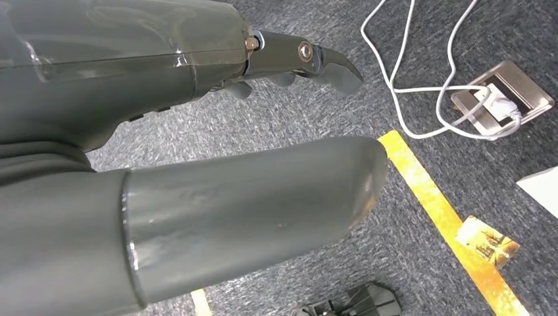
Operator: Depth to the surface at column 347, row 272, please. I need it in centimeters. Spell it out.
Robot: sixty-two centimetres
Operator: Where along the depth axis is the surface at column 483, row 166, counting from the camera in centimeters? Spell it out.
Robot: fifty-three centimetres
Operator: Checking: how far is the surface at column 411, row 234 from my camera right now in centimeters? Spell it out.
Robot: fifty-seven centimetres
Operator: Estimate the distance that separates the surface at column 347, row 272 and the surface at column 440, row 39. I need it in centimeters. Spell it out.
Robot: fifty-four centimetres
